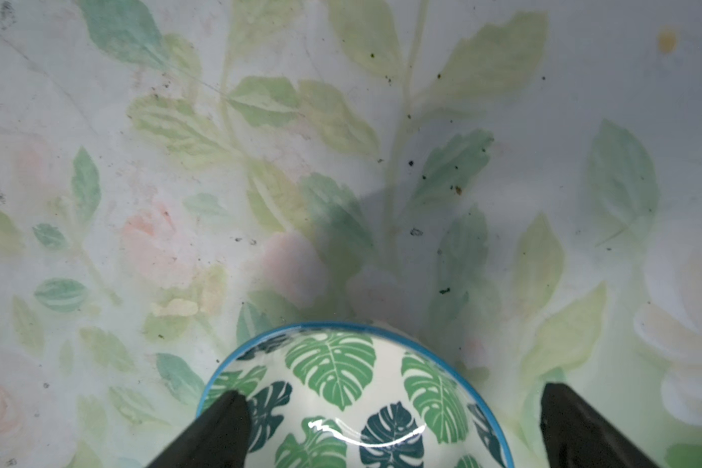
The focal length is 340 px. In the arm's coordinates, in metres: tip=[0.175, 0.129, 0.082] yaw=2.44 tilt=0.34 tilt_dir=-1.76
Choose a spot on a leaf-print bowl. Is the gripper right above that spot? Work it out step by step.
Leaf-print bowl: pixel (369, 421)
Spot straight below the gripper: (414, 289)
Error right in the picture ≈ -0.020 m
Error up in the picture ≈ -0.064 m
Picture right, in the arm's axes = (cos(yaw), sin(yaw)) = (cos(2.44), sin(2.44)) = (-0.764, 0.645)
Picture up, in the arm's axes = (-sin(yaw), cos(yaw)) = (-0.645, -0.764)
Move = error right · picture right + error up · picture up = -0.020 · (-0.764, 0.645) + (-0.064) · (-0.645, -0.764) = (0.057, 0.036) m
New position = tip + move = (0.175, 0.129) + (0.057, 0.036) = (0.232, 0.165) m
Distance to move = √(0.057² + 0.036²) = 0.067 m
Lined up (within 0.02 m)? 0.067 ≥ 0.02, so no
